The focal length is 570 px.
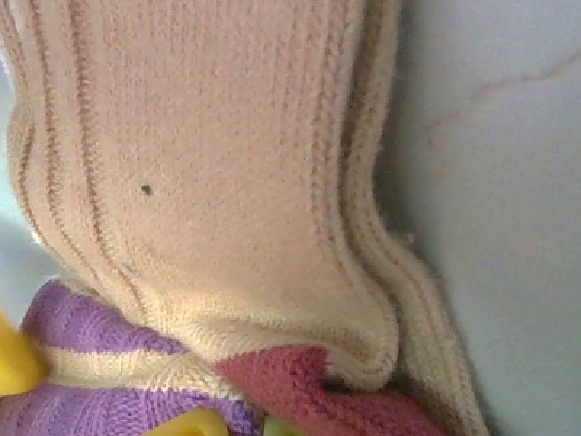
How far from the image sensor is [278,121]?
67 mm

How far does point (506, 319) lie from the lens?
71 mm

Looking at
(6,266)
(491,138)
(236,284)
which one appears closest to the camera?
(491,138)

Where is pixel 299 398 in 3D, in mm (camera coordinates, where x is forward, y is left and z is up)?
(76, -1, -24)

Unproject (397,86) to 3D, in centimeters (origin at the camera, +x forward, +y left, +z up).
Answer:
(6.7, -1.2, 1.5)

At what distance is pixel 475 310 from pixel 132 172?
51mm

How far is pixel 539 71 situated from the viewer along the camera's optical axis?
57 millimetres

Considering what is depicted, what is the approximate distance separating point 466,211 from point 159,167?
0.135ft

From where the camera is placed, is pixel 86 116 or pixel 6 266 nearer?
pixel 86 116

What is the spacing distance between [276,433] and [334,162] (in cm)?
4.0

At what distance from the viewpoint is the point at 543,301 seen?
67 millimetres

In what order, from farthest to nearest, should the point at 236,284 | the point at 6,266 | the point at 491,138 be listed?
1. the point at 6,266
2. the point at 236,284
3. the point at 491,138

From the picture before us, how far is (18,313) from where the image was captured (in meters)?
0.196

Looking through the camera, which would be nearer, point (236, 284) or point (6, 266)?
point (236, 284)

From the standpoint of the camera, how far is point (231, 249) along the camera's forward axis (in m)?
0.079

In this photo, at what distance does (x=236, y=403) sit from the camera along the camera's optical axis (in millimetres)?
83

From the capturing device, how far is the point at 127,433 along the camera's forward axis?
0.299ft

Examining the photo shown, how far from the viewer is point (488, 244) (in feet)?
0.224

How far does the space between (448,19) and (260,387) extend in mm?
51

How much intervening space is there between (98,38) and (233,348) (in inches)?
1.85

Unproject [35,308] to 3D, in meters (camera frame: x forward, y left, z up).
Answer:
(0.124, 0.058, -0.021)

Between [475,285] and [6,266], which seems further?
[6,266]
